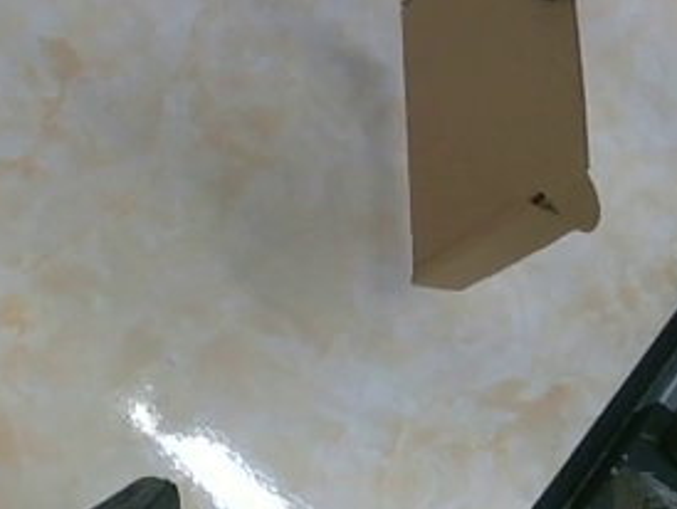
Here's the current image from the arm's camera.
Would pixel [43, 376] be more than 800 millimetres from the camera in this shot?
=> no
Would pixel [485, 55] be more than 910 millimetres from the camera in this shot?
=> no
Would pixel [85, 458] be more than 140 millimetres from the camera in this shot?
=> yes
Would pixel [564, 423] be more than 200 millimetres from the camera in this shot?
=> yes
